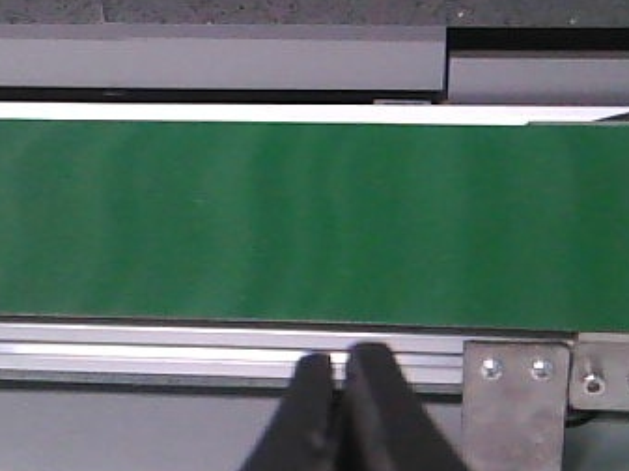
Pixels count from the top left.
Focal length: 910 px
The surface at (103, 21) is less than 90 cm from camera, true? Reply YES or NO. YES
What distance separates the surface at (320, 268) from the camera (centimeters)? 31.7 cm
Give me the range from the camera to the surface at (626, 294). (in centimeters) 29.2 cm
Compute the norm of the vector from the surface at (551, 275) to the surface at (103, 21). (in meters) 0.351 m
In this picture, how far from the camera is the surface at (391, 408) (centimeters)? 9.7 cm
